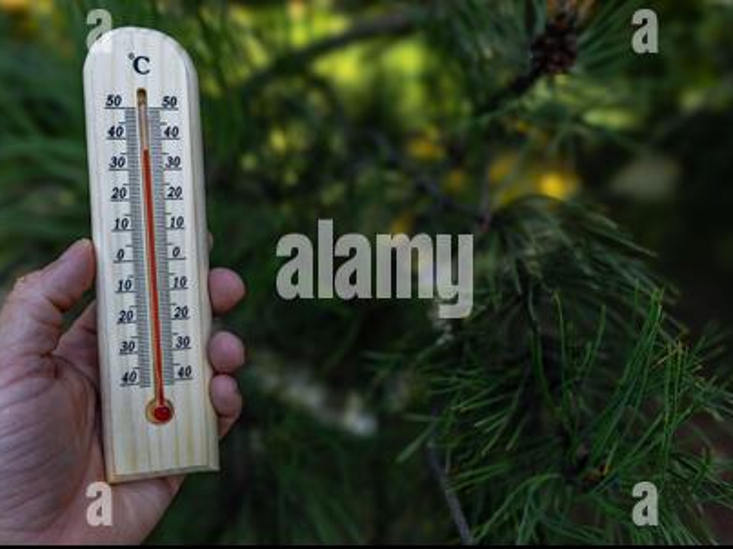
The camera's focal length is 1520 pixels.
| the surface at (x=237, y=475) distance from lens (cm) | 84.1 |
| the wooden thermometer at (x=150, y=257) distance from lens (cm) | 67.3 |
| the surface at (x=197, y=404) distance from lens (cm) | 69.2 |
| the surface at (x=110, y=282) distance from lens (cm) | 67.3 |
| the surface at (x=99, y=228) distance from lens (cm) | 66.8 |
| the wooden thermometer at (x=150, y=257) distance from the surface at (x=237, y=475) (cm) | 20.6 |
